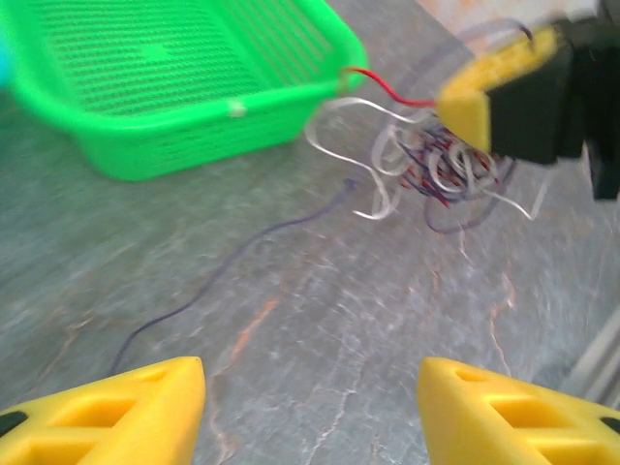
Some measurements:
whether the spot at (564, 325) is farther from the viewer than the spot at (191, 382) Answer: yes
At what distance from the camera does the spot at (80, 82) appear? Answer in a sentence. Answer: I'd estimate 33.9 centimetres.
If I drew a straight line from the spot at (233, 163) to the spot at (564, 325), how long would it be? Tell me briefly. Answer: Best guess: 34.9 centimetres.
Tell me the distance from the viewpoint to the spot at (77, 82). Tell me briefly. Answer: Estimated at 33.6 centimetres.
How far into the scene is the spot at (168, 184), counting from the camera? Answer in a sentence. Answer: The depth is 31.6 centimetres.
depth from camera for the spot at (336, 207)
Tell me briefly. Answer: Looks like 35.6 centimetres.
